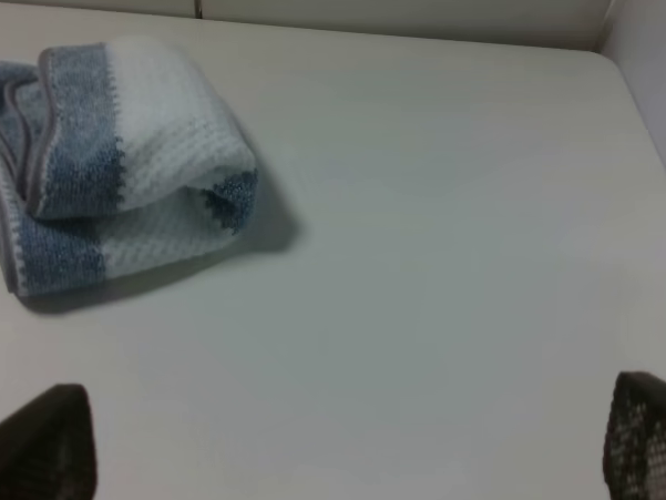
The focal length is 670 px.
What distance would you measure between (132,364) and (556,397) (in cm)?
26.5

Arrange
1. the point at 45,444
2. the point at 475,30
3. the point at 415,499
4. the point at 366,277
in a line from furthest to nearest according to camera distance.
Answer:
the point at 475,30 > the point at 366,277 > the point at 415,499 > the point at 45,444

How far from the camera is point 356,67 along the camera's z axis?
2.053 ft

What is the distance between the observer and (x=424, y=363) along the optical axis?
43.4cm

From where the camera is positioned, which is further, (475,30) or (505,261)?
(475,30)

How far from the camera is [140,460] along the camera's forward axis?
0.376 metres

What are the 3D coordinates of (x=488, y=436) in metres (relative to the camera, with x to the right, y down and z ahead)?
(0.093, 0.112, 0.407)

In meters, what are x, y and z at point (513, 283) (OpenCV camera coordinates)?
(0.129, 0.024, 0.483)

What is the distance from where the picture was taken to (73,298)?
1.431 feet

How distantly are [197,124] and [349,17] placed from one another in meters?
0.285

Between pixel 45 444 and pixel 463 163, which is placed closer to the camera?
pixel 45 444

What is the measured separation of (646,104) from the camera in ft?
2.033

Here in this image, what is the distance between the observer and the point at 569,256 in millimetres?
505

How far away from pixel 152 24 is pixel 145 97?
0.211 metres

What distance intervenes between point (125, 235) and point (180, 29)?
11.05 inches

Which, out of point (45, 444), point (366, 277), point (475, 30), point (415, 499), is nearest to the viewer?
point (45, 444)

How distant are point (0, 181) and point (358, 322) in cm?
25.3

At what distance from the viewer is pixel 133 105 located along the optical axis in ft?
1.472

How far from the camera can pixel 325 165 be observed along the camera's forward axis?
0.540 metres

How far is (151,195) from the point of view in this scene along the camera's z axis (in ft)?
1.400

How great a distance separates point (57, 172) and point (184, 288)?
4.23 inches

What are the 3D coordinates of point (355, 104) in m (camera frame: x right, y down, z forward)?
(0.019, -0.127, 0.592)

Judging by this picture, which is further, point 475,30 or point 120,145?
point 475,30
